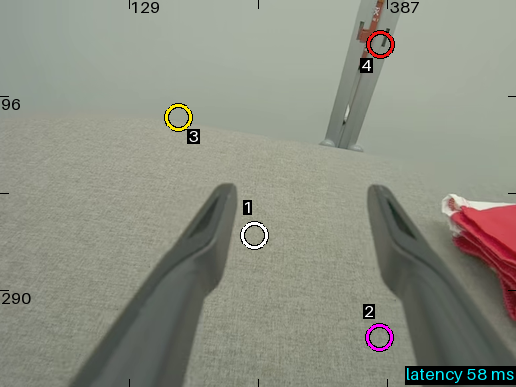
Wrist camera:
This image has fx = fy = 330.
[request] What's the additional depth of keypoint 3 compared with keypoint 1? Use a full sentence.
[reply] The depth offset of keypoint 3 relative to keypoint 1 is 48.8 cm.
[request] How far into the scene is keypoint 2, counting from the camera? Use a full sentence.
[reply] Measured from the camera, keypoint 2 is 20.2 cm away.
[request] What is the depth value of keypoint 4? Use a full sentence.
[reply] Keypoint 4 has a depth from the camera of 62.6 cm.
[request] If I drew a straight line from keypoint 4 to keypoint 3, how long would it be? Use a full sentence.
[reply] Keypoint 4 and keypoint 3 sit about 46.2 cm from each other.
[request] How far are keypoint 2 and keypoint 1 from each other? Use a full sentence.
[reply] In the real scene, keypoint 2 and keypoint 1 are separated by 11.4 cm, point to point.
